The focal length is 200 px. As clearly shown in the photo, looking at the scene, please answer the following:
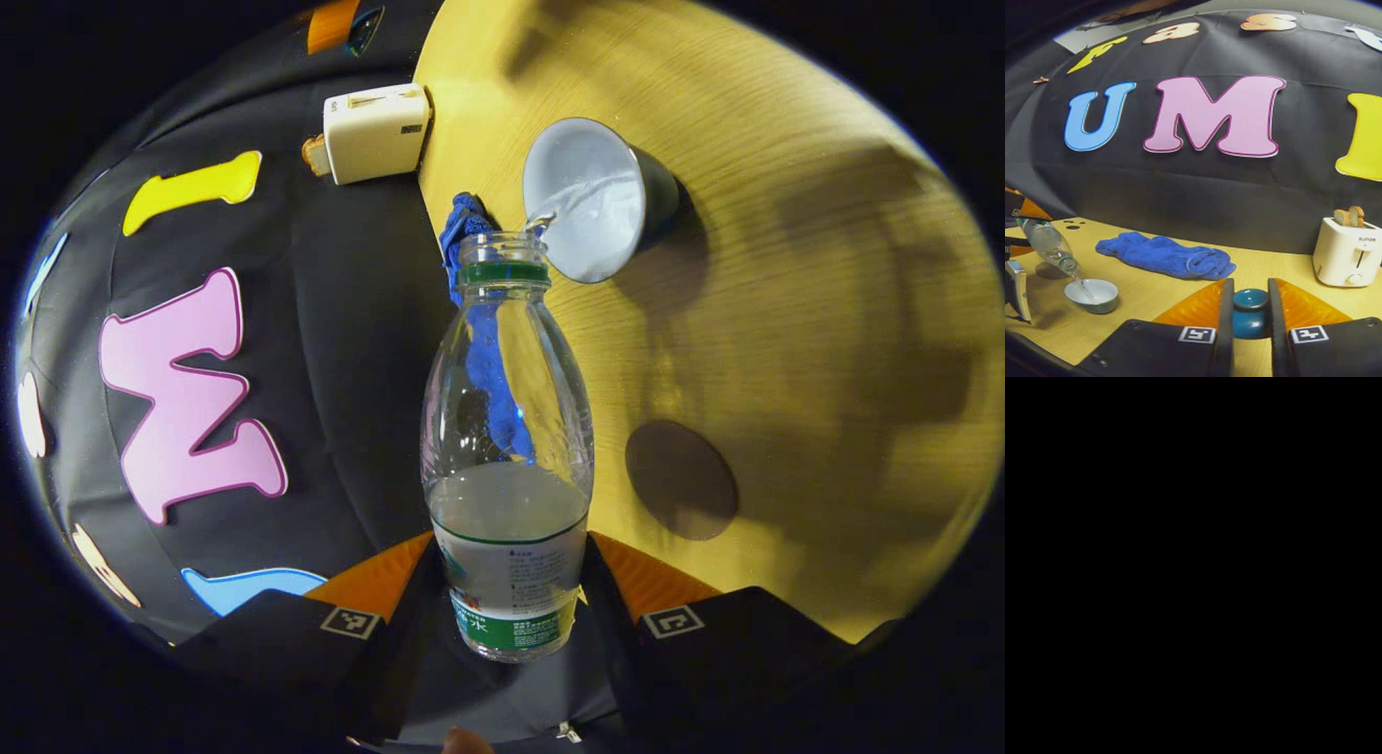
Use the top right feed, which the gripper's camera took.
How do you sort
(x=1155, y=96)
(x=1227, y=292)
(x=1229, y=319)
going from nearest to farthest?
(x=1229, y=319), (x=1227, y=292), (x=1155, y=96)

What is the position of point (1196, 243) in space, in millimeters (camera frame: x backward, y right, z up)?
(-561, 3, -179)

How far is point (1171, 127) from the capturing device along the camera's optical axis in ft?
1.733

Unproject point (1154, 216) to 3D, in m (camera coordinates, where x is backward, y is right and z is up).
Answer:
(-0.605, -0.123, -0.094)

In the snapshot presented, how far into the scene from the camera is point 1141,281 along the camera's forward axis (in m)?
0.332

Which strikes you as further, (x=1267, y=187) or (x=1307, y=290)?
(x=1267, y=187)

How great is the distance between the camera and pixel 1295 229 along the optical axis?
46.6 centimetres

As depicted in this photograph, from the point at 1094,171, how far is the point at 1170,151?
34.0cm

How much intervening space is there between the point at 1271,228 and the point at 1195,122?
382mm

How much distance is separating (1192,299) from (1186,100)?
0.535m

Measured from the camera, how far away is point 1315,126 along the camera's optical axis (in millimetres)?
406

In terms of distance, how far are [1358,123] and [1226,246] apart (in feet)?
1.784

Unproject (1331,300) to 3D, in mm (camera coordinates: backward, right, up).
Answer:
(-233, 232, -224)

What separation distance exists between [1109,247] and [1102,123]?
0.478 metres

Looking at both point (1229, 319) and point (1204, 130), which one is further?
point (1204, 130)

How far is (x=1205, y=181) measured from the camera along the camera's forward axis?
527 millimetres

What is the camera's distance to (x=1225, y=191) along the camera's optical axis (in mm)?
515

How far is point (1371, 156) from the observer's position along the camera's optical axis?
35.3 centimetres

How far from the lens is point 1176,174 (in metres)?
0.552

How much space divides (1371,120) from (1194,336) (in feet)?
1.989

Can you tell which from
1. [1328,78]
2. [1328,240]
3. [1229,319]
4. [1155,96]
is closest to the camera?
[1229,319]

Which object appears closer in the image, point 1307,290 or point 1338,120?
point 1307,290

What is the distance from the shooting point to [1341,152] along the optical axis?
390 millimetres
